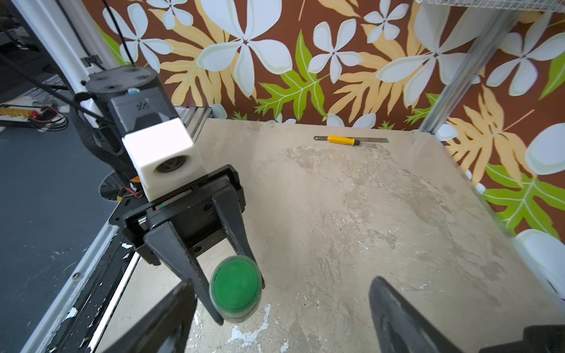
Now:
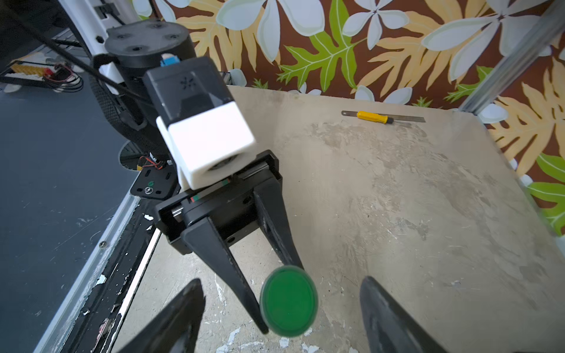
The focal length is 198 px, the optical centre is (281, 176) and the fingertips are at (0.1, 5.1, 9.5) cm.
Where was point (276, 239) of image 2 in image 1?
[231, 238]
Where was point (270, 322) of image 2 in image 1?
[218, 305]
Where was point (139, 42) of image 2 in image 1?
[114, 82]
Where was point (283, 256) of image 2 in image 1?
[237, 250]
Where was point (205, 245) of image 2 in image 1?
[165, 246]
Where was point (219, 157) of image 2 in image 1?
[164, 157]
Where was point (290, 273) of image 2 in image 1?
[239, 261]
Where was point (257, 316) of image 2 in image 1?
[209, 304]
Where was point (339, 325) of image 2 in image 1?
[315, 338]
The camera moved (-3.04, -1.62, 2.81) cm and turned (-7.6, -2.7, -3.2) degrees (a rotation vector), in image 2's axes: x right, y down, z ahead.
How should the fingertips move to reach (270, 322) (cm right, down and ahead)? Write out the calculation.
Match in image 1: (218, 305)
Lens distortion: small
Corrected for the turn = (218, 305) rotated by (7.6, 2.7, 3.2) degrees = (226, 266)
Disparity in y = 266 - 322 = -56 px
Pixels from centre = 266 - 176 = 90 px
Depth = (focal length × move down - pixels from centre × move ahead) / disparity = (198 × (-1.62) - 90 × 2.81) / (-56) = (-320.76 - 252.9) / (-56) = -573.66 / (-56) = 10.2 cm
Right of the camera ≈ -0.6 cm
Down from the camera ≈ 7.0 cm
From the fingertips = (right, down, depth) - fingertips = (-0.6, 7.0, 10.2) - (0.1, 5.1, 9.5) = (-0.7, 1.9, 0.7) cm
Between the fingers? no
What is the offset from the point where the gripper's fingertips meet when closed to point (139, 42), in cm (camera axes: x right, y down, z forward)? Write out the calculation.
Match in image 1: (114, 82)
Lens distortion: small, but non-square pixels can throw off triangulation
Depth ≈ 14.1 cm
Right of the camera ≈ -10.2 cm
Down from the camera ≈ -8.9 cm
From the fingertips = (right, down, depth) - fingertips = (-10.2, -8.9, 14.1) - (0.1, 5.1, 9.5) = (-10.3, -14.0, 4.6) cm
Between the fingers? no
